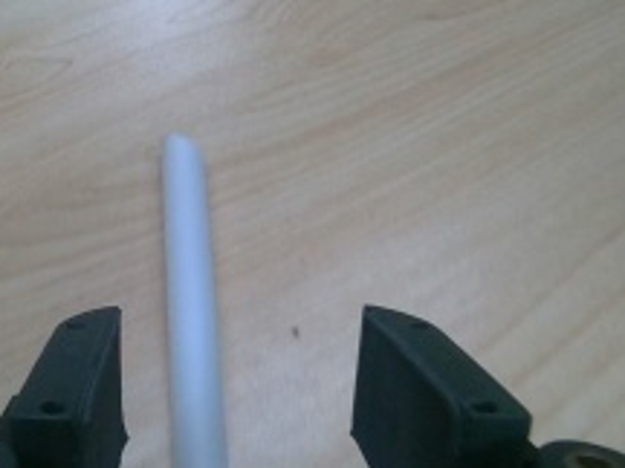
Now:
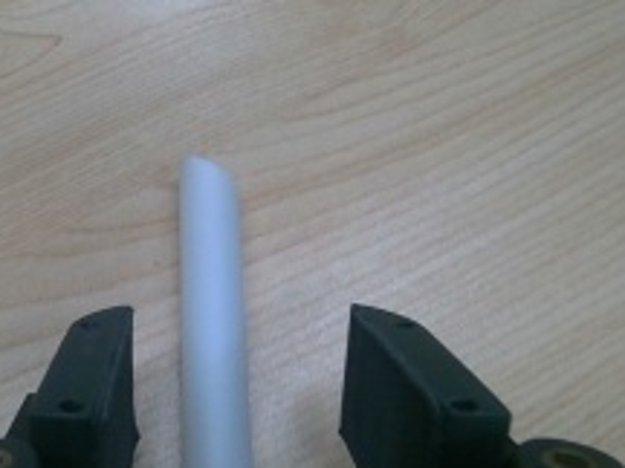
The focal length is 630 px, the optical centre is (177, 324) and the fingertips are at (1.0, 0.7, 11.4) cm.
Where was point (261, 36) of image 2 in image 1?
[221, 55]
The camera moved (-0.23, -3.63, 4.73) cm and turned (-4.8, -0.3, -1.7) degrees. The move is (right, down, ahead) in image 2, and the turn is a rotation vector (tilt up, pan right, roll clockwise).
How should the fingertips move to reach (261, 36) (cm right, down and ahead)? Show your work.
In image 1: (221, 55)
Lens distortion: small
With the camera's turn undone = (221, 55) rotated by (4.8, 0.3, 1.7) degrees = (235, -8)
Disparity in y = -8 - 36 = -44 px
Pixels from centre = -8 - 324 = -332 px
Depth = (focal length * move down - pixels from centre * move ahead) / disparity = (630 * (-3.63) - (-332) * 4.73) / (-44) = (-2286.9 - (-1570.36)) / (-44) = -716.54 / (-44) = 16.3 cm
Right of the camera = (x - centre x) * depth / focal length = (261 - 177) * 16.3 / 630 = 2.2 cm
Down from the camera = (y - centre y) * depth / focal length = (36 - 324) * 16.3 / 630 = -7.5 cm
From the fingertips = (right, down, depth) - fingertips = (2.2, -7.5, 16.3) - (1.0, 0.7, 11.4) = (1.2, -8.2, 4.9) cm
Between the fingers? no
